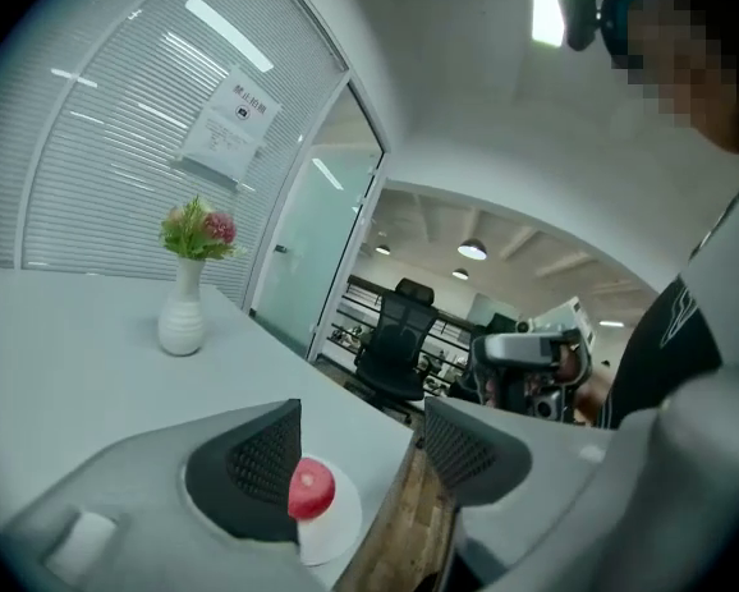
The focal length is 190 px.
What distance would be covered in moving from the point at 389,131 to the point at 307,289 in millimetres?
1877

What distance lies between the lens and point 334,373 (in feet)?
6.21

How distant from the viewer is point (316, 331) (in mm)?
1992

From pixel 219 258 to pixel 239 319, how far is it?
0.31m

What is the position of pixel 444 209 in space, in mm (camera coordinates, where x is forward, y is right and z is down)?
(3744, 1563, -1842)

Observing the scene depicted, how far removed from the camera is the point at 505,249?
355.7 centimetres

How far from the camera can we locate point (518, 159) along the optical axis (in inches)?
59.24

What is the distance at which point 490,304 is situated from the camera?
3856mm

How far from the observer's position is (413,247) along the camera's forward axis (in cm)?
440.7

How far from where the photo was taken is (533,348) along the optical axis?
0.458 ft

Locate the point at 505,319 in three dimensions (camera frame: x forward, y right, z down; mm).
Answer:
(1394, 1125, 180)

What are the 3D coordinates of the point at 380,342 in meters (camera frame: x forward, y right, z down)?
(1.641, 0.094, 0.401)

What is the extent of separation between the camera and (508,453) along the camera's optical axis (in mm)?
37

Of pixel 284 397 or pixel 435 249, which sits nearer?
pixel 284 397

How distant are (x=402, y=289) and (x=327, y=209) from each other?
1207 mm

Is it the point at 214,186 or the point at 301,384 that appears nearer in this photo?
the point at 301,384

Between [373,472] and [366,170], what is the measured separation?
233.2cm

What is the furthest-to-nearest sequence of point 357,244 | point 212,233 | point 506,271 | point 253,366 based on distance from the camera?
point 506,271, point 357,244, point 253,366, point 212,233

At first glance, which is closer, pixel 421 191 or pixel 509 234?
pixel 421 191

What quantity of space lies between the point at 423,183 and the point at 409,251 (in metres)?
2.63

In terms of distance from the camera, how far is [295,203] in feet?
7.00

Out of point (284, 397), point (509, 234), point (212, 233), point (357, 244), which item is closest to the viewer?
point (212, 233)

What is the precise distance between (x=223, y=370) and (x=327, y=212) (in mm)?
1993
